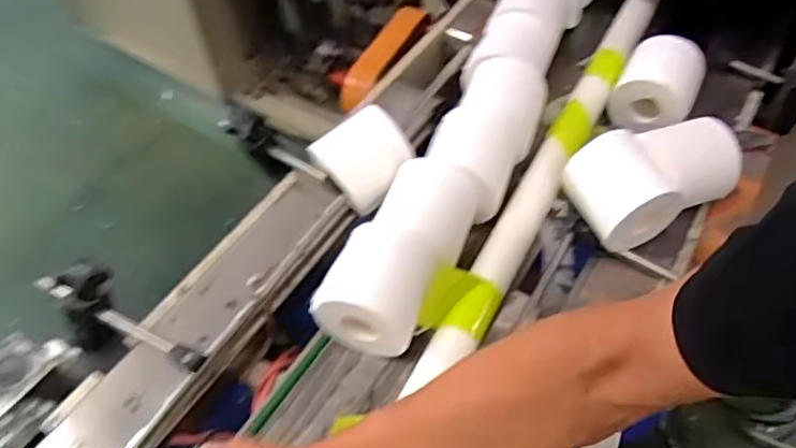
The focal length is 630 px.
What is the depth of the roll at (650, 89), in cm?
88.3
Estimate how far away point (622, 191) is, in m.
0.70
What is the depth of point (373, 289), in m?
0.62
